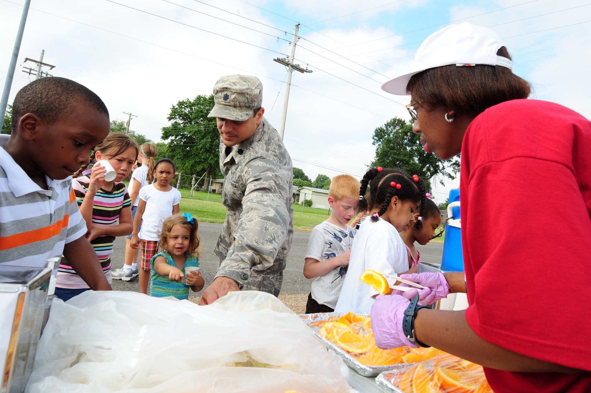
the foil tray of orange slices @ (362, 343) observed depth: 106.5 cm
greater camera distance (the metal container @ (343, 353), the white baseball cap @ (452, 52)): the metal container
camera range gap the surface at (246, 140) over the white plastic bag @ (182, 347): 73.8 cm
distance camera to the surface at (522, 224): 55.4 cm
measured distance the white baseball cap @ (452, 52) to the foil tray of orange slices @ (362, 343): 68.1 cm
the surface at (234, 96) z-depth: 138.0 cm
